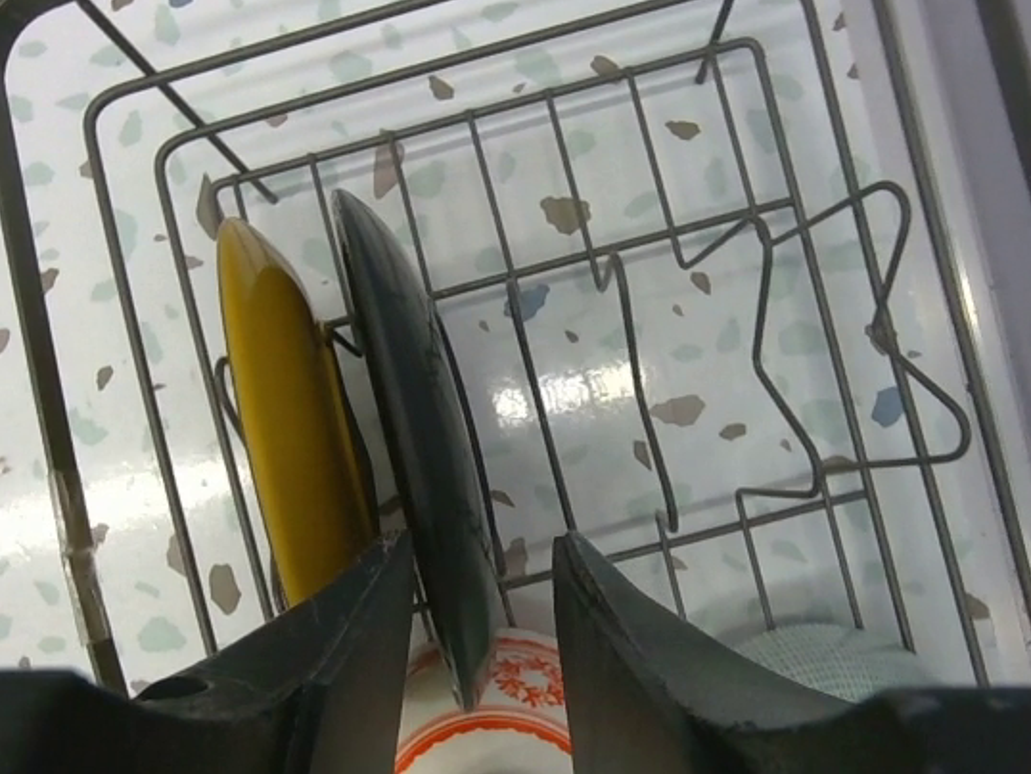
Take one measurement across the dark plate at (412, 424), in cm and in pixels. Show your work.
True size ≈ 11.8 cm
Edges: (365, 204), (487, 673)
Size in pixels = √((487 - 365)² + (673 - 204)²) = 485 px
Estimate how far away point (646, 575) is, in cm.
29.5
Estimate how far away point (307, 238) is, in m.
0.302
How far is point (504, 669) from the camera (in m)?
0.247
